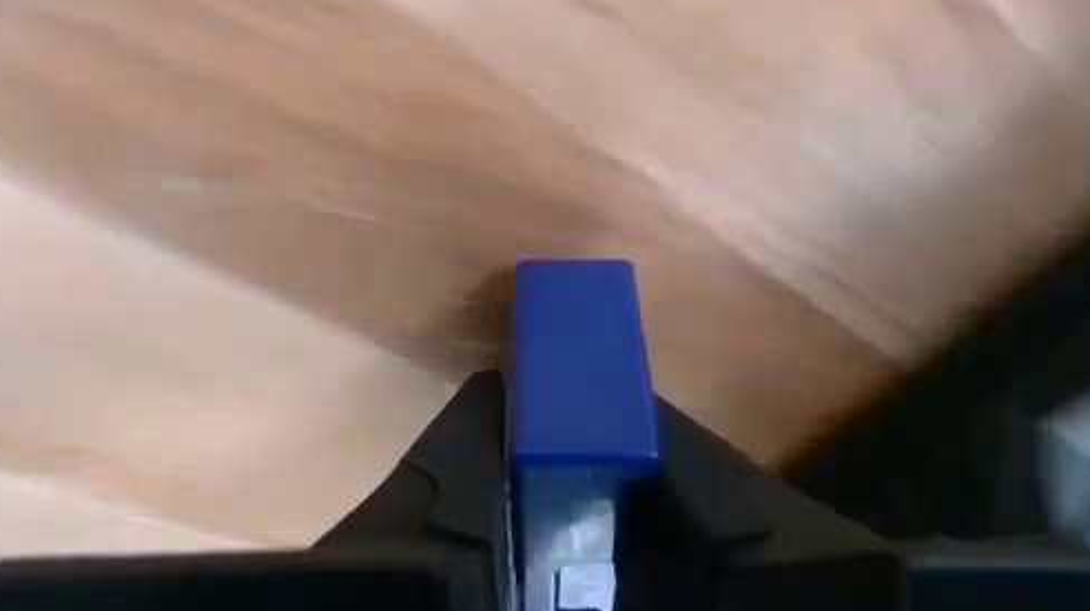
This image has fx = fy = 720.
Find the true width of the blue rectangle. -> 1.5 centimetres
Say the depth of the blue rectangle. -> 7.6 centimetres
